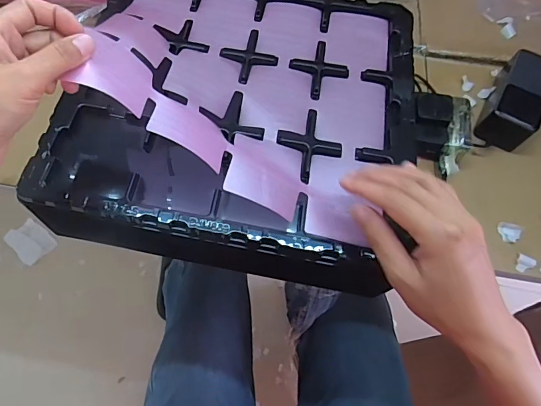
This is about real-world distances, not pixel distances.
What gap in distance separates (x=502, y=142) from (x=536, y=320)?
9.92 inches

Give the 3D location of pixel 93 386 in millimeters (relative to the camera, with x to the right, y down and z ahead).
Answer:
(-462, 470, 1016)

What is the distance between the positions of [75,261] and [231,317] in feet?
2.399

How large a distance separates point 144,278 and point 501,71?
959 millimetres

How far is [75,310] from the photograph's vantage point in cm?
107.7

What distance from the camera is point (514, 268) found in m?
0.492

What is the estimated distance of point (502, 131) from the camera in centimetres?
54.9

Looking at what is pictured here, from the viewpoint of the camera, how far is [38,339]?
1031 millimetres

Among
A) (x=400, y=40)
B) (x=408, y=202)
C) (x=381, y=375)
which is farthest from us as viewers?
(x=381, y=375)

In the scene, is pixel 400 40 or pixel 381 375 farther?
pixel 381 375

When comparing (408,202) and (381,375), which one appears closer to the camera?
(408,202)

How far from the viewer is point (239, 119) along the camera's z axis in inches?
16.42

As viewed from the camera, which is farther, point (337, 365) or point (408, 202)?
point (337, 365)

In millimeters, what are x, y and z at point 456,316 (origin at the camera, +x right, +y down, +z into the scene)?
(127, 78, 304)

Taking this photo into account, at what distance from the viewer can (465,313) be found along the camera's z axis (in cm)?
30.4

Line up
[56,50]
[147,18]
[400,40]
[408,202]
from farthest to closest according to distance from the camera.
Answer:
[400,40]
[147,18]
[408,202]
[56,50]

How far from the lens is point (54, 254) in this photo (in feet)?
3.665

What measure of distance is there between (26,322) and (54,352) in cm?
11.5

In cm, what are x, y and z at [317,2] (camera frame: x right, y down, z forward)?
(5.6, -25.1, 49.0)

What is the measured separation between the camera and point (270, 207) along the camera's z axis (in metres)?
0.356

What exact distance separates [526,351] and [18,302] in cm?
115.9

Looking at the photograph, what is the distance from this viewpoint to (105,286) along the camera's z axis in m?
1.110

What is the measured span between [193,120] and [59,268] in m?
0.963
